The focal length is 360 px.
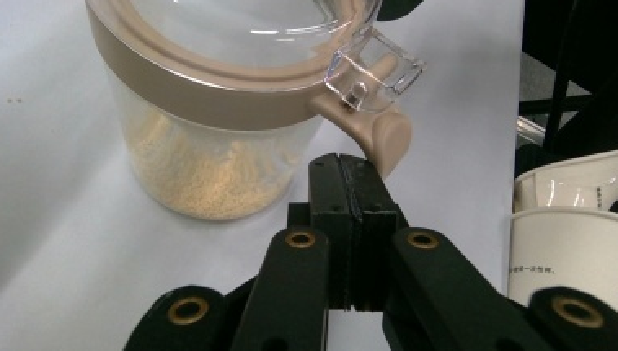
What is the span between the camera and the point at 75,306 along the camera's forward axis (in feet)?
0.429

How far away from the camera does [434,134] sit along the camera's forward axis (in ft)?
0.747

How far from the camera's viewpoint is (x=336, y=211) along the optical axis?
82 millimetres

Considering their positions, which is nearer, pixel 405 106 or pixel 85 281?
pixel 85 281

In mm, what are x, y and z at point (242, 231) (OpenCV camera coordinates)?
(-31, 26, 163)

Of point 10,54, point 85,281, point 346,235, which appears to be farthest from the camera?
point 10,54

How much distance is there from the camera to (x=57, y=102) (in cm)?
16.4

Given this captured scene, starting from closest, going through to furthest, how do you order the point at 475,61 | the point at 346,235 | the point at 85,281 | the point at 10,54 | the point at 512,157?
the point at 346,235, the point at 85,281, the point at 10,54, the point at 512,157, the point at 475,61

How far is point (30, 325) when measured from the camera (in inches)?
4.88

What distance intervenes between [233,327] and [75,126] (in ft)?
0.484

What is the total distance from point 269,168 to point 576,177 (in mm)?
194

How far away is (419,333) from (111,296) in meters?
0.120

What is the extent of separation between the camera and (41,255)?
0.442 feet

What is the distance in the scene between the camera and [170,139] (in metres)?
0.115

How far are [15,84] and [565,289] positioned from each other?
21.7cm

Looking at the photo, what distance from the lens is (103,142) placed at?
162 millimetres

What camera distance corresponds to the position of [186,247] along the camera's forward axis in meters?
0.152

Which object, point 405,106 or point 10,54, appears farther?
point 405,106

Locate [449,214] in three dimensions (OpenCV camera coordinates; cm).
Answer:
(8.0, 2.2, 20.2)

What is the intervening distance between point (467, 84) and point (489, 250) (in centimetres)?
12.6

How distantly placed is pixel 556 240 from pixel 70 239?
0.233 metres

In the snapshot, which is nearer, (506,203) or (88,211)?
(88,211)

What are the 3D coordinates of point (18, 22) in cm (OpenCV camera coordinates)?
(-14.8, -7.8, 17.7)
